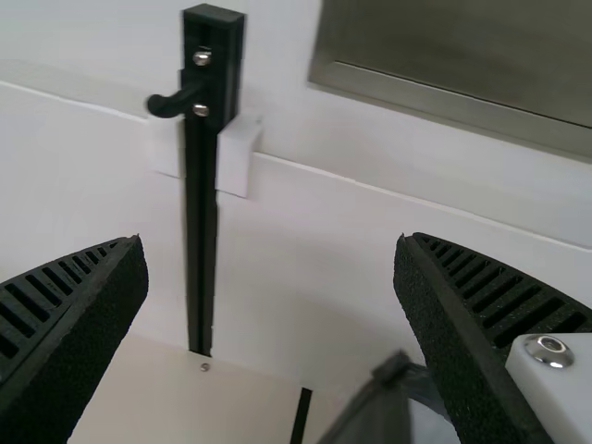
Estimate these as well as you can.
<question>what is distance of the spot at (298, 355) to the camera
I need it in mm. Number only.</question>
<answer>534</answer>
<question>Which is the more faraway one, the spot at (152, 252) or the spot at (463, 243)?</question>
<answer>spot at (152, 252)</answer>
<question>What is the depth value of the spot at (320, 363)? I need it in mm. Number only.</question>
<answer>535</answer>
<question>Looking at this photo, what's the depth of the spot at (305, 97)? I need it in mm. Number only.</question>
<answer>456</answer>
<question>What distance separates the spot at (104, 120) from the camera? I need it in mm. Number only.</question>
<answer>357</answer>
<question>From the spot at (463, 243), how far is the spot at (503, 154)? I need it in mm. Number only.</question>
<answer>169</answer>
<question>Tell me how far into the scene the spot at (503, 154) sits, measured from the camera. I need it in mm. Number only.</question>
<answer>442</answer>
